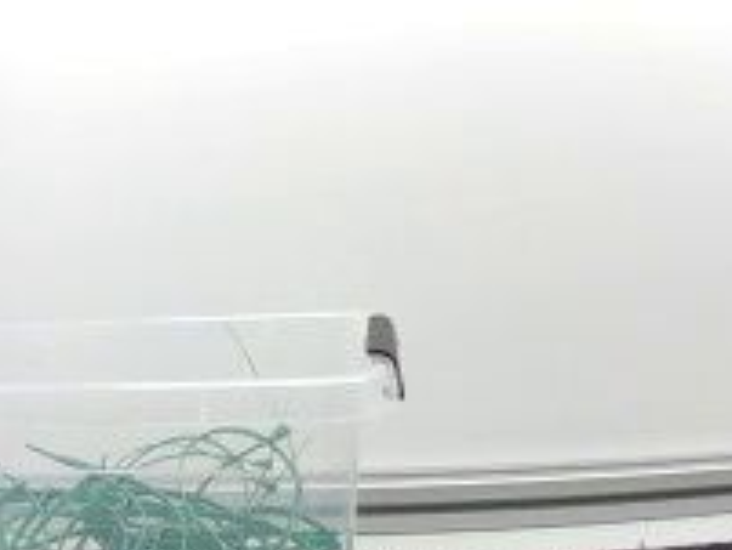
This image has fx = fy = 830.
Between the surface at (511, 424) and the surface at (100, 122), the distance is 395 mm.
The depth of the surface at (704, 457) is 612 mm.
The surface at (67, 413) and the surface at (147, 438) are 34 mm apart.
A string stretched from the surface at (300, 30) to the surface at (704, 457) would measure 456 mm.
The scene depth at the surface at (100, 122) is 606 mm.
The depth of the surface at (300, 30) is 598 mm.
Comparing the surface at (147, 438) and the surface at (511, 424), the more distant object is the surface at (511, 424).
